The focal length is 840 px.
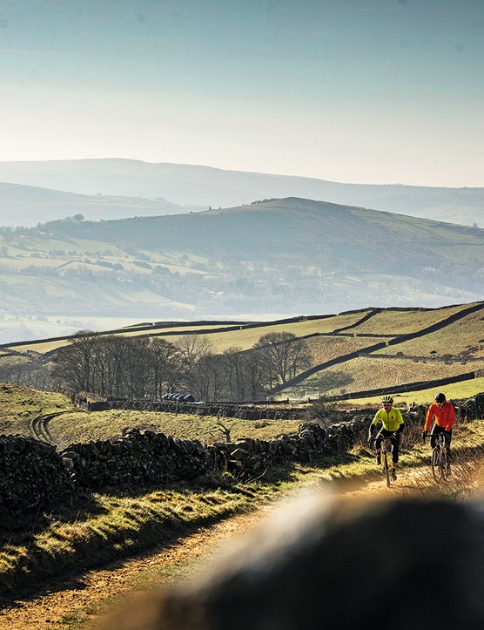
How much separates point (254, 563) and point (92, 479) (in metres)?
5.30

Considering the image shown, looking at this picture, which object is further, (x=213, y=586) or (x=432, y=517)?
(x=432, y=517)

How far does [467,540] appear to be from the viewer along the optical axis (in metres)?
15.0

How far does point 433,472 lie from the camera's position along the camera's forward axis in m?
22.1

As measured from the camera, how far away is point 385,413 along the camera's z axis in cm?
2208

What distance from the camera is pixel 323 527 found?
1620 centimetres

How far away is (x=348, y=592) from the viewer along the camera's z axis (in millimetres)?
12602

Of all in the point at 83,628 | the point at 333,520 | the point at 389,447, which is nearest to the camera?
the point at 83,628

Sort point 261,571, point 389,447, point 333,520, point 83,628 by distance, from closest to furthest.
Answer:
point 83,628, point 261,571, point 333,520, point 389,447

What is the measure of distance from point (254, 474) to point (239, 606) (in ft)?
30.8

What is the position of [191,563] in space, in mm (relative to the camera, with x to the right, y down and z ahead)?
(-851, 4220, 14367)

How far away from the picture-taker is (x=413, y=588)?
12.6 metres

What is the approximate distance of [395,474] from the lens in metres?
21.9

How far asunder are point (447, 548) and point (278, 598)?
11.9 feet

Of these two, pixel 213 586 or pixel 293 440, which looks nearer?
pixel 213 586

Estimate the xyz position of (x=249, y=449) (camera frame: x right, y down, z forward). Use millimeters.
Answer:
(199, 3601, 22688)

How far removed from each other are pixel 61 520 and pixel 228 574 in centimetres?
371

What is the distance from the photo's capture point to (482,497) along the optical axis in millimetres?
18594

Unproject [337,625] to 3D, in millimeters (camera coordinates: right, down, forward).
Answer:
(1287, 4185, 11406)

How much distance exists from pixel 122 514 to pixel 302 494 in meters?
4.97

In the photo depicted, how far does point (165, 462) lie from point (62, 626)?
28.5ft

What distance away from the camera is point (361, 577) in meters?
13.3
